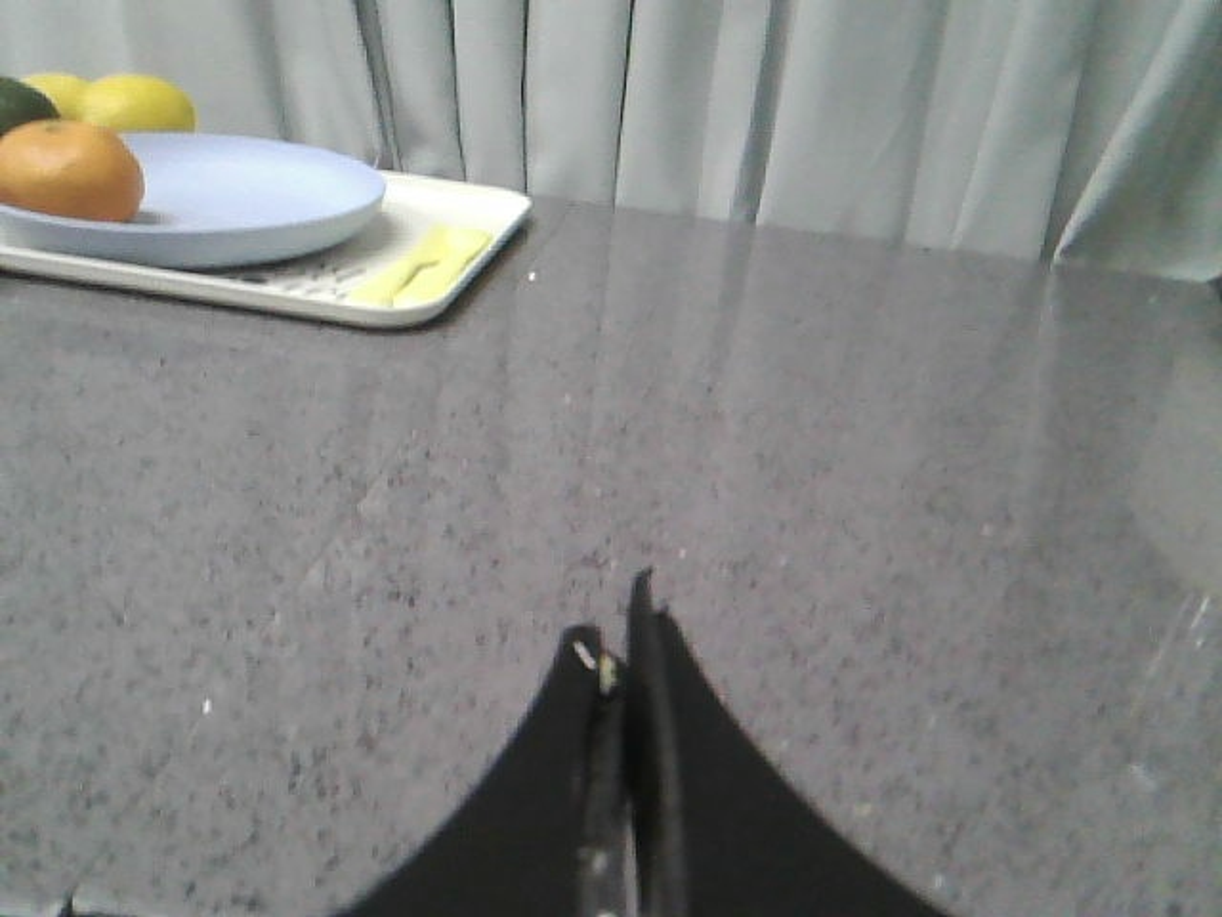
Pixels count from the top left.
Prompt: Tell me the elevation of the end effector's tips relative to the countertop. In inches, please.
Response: 3.9

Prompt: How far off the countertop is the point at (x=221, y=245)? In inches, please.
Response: 0.9

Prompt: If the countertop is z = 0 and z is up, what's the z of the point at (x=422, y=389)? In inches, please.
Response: 0.0

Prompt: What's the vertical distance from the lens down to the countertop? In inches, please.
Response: 7.1

